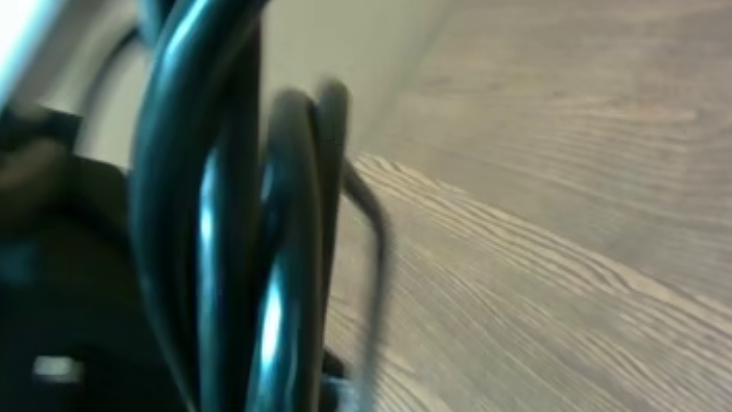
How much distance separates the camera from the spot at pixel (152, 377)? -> Around 137 mm.
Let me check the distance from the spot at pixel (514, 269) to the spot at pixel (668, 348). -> Around 161 mm.
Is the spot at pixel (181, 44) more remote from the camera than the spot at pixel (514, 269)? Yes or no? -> No.
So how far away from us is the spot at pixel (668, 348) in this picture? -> Around 433 mm.
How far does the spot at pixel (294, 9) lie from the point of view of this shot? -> Around 896 mm.
